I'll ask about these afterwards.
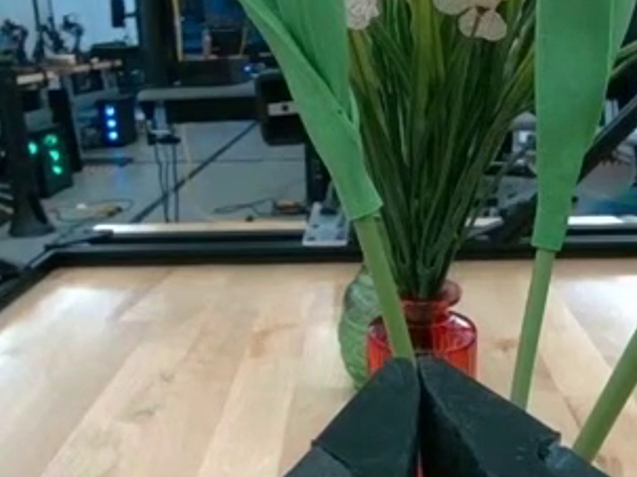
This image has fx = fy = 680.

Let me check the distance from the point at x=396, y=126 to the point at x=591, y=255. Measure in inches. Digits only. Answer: 22.2
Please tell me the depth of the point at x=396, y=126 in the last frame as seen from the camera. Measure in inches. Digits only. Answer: 10.7
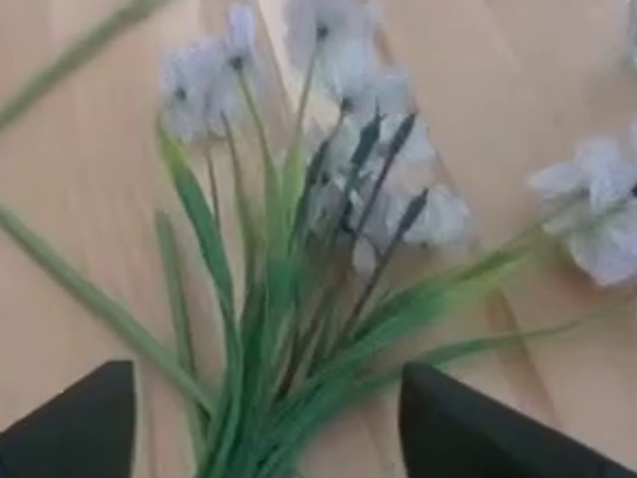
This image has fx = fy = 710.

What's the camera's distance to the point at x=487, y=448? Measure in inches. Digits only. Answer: 3.2
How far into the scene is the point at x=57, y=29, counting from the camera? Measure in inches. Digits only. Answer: 12.0
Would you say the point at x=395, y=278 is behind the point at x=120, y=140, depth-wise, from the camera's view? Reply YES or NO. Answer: NO
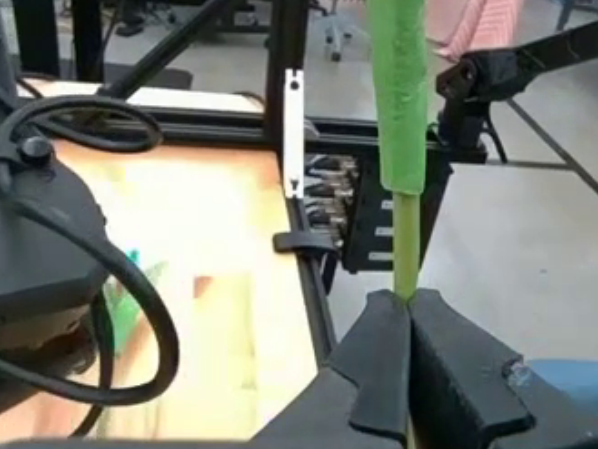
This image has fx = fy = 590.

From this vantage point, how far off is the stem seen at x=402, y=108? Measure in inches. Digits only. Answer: 4.0
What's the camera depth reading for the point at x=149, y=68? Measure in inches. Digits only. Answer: 27.0
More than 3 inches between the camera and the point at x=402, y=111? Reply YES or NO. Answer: YES
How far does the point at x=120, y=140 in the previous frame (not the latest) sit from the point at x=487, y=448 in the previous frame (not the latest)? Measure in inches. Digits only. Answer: 8.7
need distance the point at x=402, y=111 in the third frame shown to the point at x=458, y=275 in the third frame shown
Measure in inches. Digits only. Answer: 79.7
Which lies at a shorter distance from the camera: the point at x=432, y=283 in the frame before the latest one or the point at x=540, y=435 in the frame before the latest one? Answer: point at x=540, y=435 in the frame before the latest one
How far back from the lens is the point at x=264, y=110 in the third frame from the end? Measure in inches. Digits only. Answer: 26.5
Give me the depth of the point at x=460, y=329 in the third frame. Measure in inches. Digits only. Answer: 3.4
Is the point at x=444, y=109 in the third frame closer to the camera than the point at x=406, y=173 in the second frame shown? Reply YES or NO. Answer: NO
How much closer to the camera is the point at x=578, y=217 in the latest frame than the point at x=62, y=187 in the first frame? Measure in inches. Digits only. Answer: 96.5
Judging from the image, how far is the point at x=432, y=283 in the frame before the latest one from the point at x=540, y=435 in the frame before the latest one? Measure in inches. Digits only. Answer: 5.7
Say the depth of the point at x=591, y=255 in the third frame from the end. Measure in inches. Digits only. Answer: 29.8
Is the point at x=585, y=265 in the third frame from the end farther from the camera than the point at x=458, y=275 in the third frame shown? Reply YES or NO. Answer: NO
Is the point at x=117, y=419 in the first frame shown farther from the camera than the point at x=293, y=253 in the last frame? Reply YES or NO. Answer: NO
